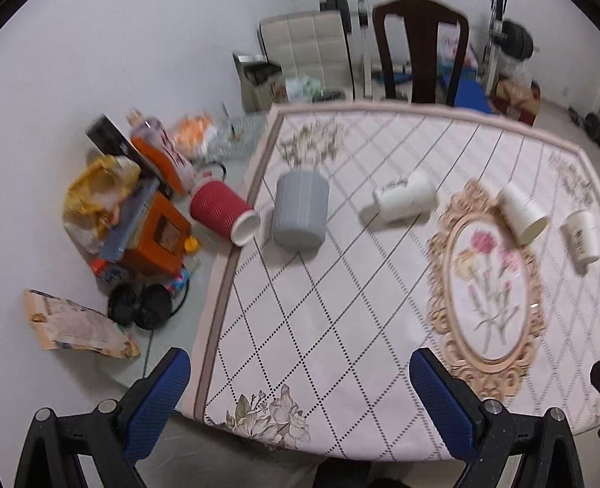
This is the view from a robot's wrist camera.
Say the depth of the spot at (516,239). Round it. Spell it out.
=> Thirty-four centimetres.
Estimate how far from the lens the grey cup located at (299,209) is. Round it. Spell it out.
=> Thirty-seven centimetres.
Report the depth value at the white mug located at (405,196). Round it. Spell it out.
=> Thirty-six centimetres.
Please compare the spot at (241,125) and the red ribbed paper cup located at (223,213) and say which is nearer to the camera.
=> The red ribbed paper cup located at (223,213).
Which is nearer to us in this shot, the spot at (173,198) or the white paper cup located at (521,211)?
=> The white paper cup located at (521,211).
